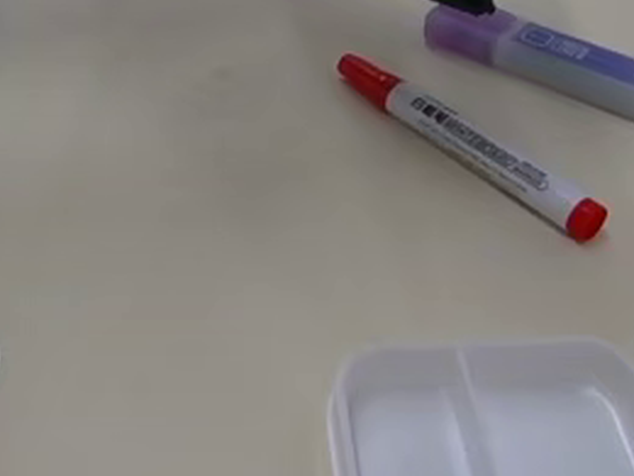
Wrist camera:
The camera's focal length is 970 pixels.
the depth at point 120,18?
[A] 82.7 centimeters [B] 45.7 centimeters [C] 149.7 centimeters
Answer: [B] 45.7 centimeters
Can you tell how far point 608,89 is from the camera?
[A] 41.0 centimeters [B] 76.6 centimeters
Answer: [A] 41.0 centimeters
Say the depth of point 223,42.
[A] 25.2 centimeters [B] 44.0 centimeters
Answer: [B] 44.0 centimeters
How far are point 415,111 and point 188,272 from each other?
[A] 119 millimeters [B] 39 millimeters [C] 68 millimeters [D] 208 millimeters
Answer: [A] 119 millimeters
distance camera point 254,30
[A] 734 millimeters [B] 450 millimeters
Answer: [B] 450 millimeters
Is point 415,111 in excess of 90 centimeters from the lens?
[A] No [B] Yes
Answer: [A] No
